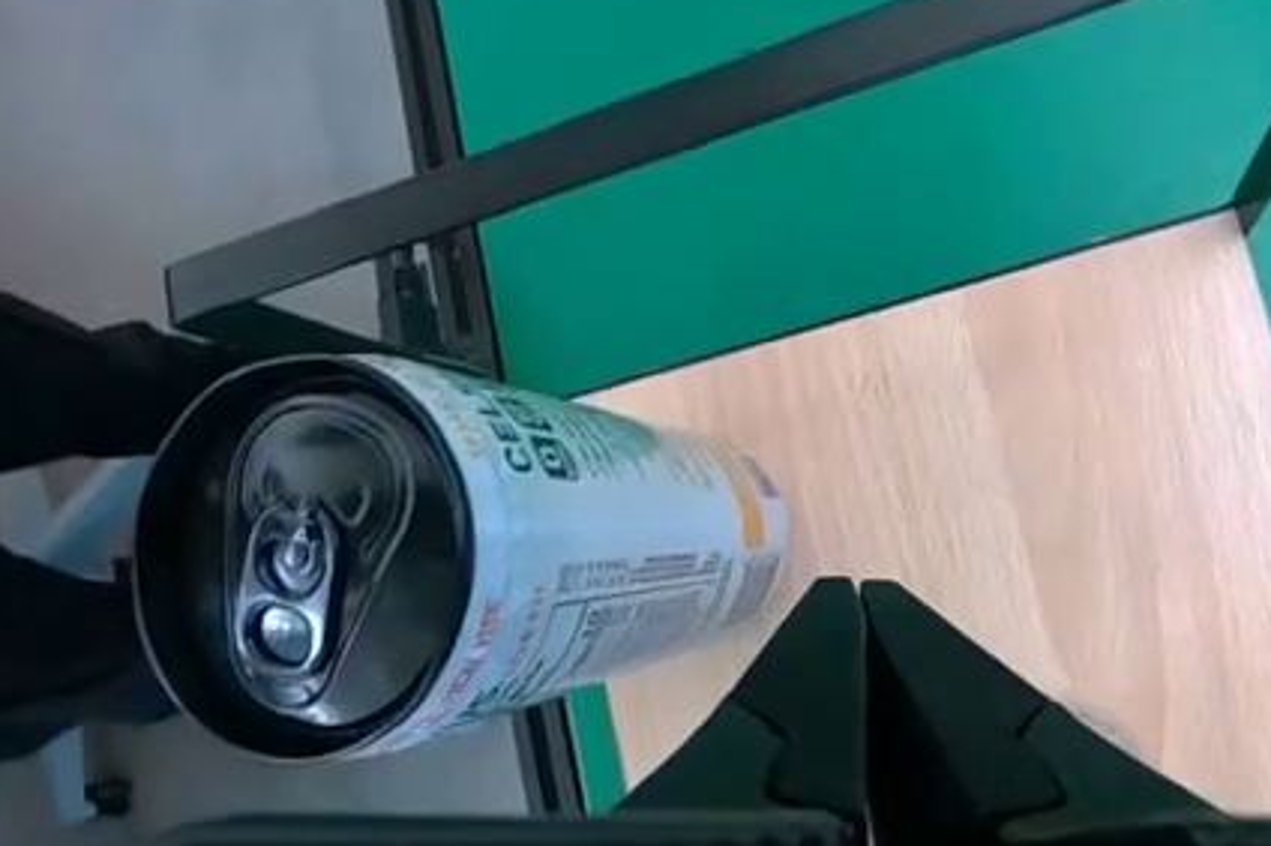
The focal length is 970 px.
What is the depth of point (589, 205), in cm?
34.1
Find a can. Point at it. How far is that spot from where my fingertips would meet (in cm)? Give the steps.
Where the fingertips would meet: pixel (857, 621), depth ≈ 10.9 cm
Can: pixel (439, 541), depth ≈ 12.1 cm
Forward = object depth − fingertip depth = 12.1 − 10.9 = 1.2 cm
Right of the fingertips ≈ -5.1 cm
Down from the fingertips ≈ -0.8 cm
Distance = √(forward² + right² + down²) = √(1.2² + (-5.1)² + (-0.8)²) = 5.3 cm
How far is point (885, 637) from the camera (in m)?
0.09
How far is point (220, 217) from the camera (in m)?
1.42
